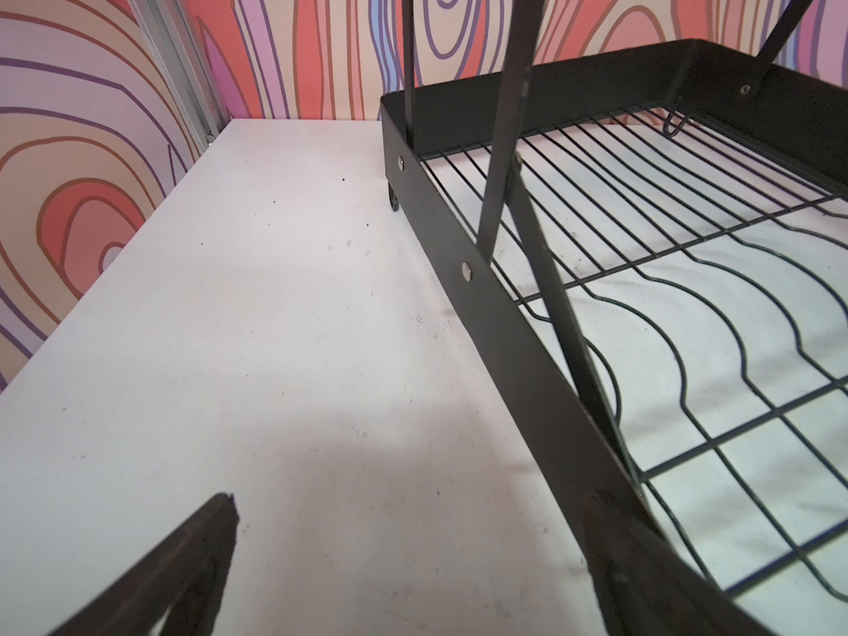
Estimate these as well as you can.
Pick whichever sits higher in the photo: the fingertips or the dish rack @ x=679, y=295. The dish rack @ x=679, y=295
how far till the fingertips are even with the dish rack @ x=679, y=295 0.115 m
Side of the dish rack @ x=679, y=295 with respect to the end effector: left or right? Right
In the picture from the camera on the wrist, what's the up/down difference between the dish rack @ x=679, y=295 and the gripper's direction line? 0.009 m up
